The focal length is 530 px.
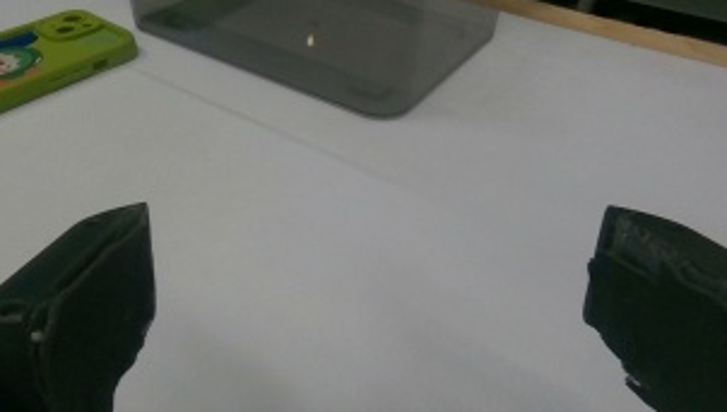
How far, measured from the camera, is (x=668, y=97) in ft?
1.118

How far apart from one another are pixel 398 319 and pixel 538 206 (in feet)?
0.318

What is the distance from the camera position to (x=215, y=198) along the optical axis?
0.238 m

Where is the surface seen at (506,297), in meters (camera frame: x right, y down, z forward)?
(0.055, 0.036, 0.209)

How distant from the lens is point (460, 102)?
318 millimetres

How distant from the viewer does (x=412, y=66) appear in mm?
282

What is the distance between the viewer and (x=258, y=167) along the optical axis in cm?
25.7

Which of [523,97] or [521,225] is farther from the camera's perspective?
[523,97]

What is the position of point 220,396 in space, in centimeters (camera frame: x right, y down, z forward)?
(-4.7, 6.2, 16.8)

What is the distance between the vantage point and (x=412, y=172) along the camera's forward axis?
0.264m

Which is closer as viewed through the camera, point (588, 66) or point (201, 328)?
point (201, 328)

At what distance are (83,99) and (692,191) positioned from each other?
12.96 inches

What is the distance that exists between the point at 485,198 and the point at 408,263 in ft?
0.192

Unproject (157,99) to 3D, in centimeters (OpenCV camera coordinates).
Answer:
(-12.1, -6.2, 29.7)

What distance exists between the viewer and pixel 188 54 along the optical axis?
1.122 ft

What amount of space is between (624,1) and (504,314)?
1661mm

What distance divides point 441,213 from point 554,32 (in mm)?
235

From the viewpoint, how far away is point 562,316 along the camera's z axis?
205mm

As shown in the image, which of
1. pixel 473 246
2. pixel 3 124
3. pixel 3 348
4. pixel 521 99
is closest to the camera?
pixel 3 348

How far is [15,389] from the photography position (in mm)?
58

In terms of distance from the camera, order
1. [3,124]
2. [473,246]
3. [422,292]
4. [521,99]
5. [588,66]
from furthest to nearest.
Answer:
1. [588,66]
2. [521,99]
3. [3,124]
4. [473,246]
5. [422,292]

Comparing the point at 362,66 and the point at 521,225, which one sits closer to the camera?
the point at 521,225

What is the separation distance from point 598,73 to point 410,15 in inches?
6.42
